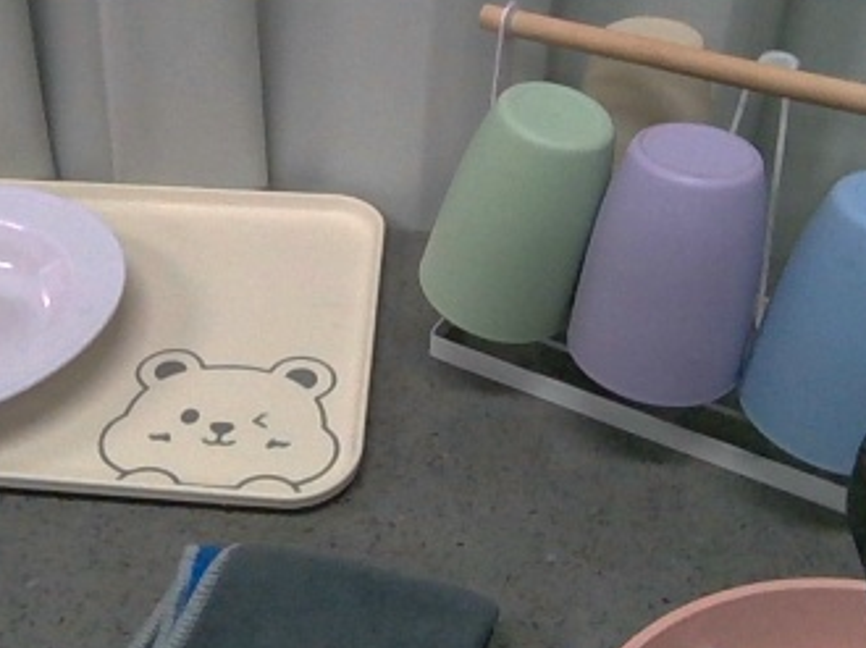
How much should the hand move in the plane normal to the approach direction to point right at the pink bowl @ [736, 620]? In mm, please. 115mm to the right; 182mm down
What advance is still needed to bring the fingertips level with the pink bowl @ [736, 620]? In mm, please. Around 129mm
